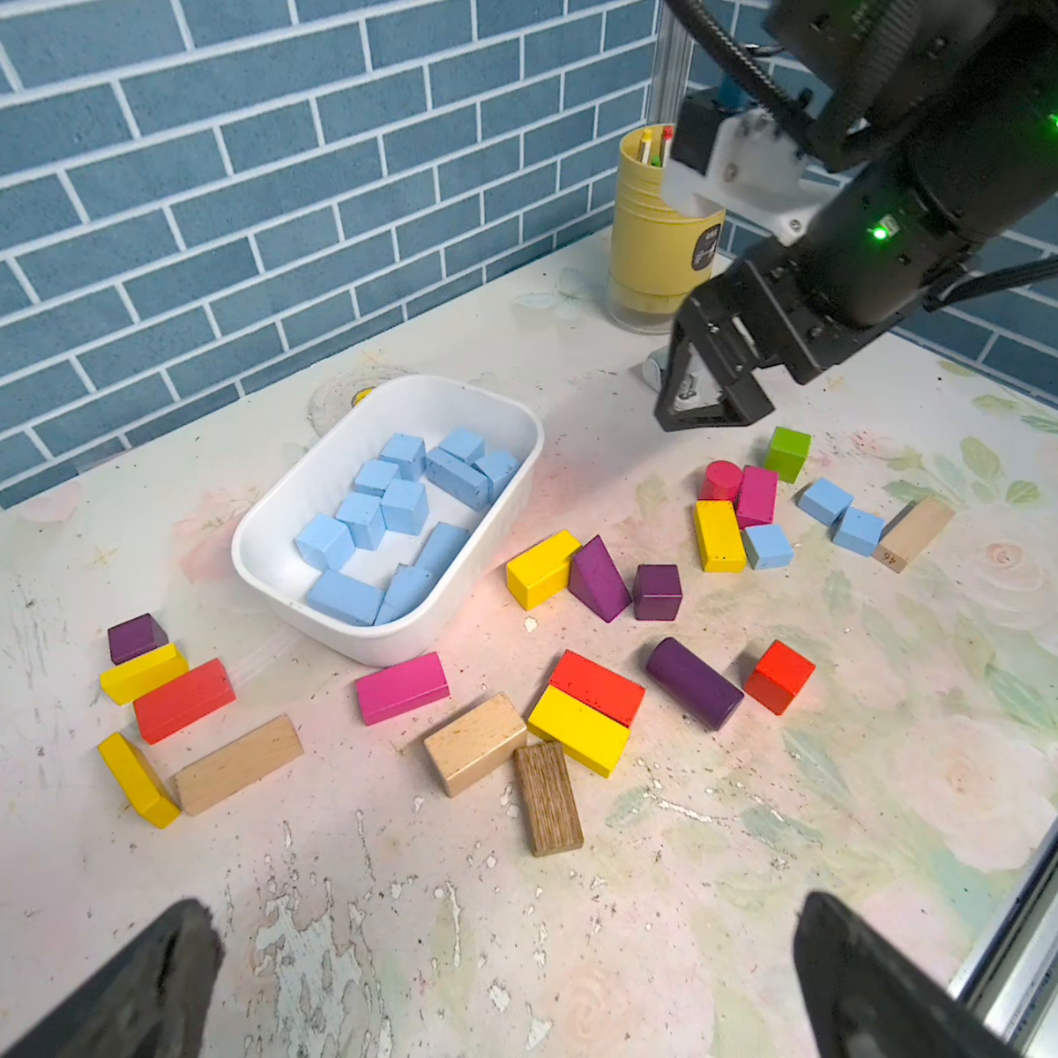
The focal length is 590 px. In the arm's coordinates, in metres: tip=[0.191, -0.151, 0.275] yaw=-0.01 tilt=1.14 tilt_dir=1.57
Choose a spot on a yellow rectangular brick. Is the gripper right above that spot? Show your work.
Yellow rectangular brick: pixel (563, 721)
Where the gripper would land: (511, 1017)
Error right in the picture ≈ 0.035 m
Error up in the picture ≈ 0.142 m
Picture right, in the arm's axes = (cos(yaw), sin(yaw)) = (cos(-0.01), sin(-0.01)) = (1.000, -0.010)
Picture up, in the arm's axes = (-sin(yaw), cos(yaw)) = (0.010, 1.000)
Move = error right × picture right + error up × picture up = 0.035 × (1.000, -0.010) + 0.142 × (0.010, 1.000) = (0.036, 0.142) m
Goal = tip + move = (0.191, -0.151) + (0.036, 0.142) = (0.227, -0.009) m
Distance to move = √(0.036² + 0.142²) = 0.146 m
Lined up (within 0.02 m)? 0.146 ≥ 0.02, so no
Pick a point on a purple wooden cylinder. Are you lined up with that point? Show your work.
Purple wooden cylinder: pixel (711, 696)
Where the gripper would land: (511, 1017)
Error right in the picture ≈ 0.126 m
Error up in the picture ≈ 0.152 m
Picture right, in the arm's axes = (cos(yaw), sin(yaw)) = (cos(-0.01), sin(-0.01)) = (1.000, -0.010)
Picture up, in the arm's axes = (-sin(yaw), cos(yaw)) = (0.010, 1.000)
Move = error right × picture right + error up × picture up = 0.126 × (1.000, -0.010) + 0.152 × (0.010, 1.000) = (0.128, 0.151) m
Goal = tip + move = (0.191, -0.151) + (0.128, 0.151) = (0.319, 0.000) m
Distance to move = √(0.128² + 0.151²) = 0.198 m
Lined up (within 0.02 m)? 0.198 ≥ 0.02, so no
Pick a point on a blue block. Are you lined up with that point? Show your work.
Blue block: pixel (340, 597)
Where the gripper would land: (511, 1017)
Error right in the picture ≈ -0.122 m
Error up in the picture ≈ 0.232 m
Picture right, in the arm's axes = (cos(yaw), sin(yaw)) = (cos(-0.01), sin(-0.01)) = (1.000, -0.010)
Picture up, in the arm's axes = (-sin(yaw), cos(yaw)) = (0.010, 1.000)
Move = error right × picture right + error up × picture up = -0.122 × (1.000, -0.010) + 0.232 × (0.010, 1.000) = (-0.120, 0.233) m
Goal = tip + move = (0.191, -0.151) + (-0.120, 0.233) = (0.071, 0.082) m
Distance to move = √((-0.120)² + 0.233²) = 0.262 m
Lined up (within 0.02 m)? 0.262 ≥ 0.02, so no
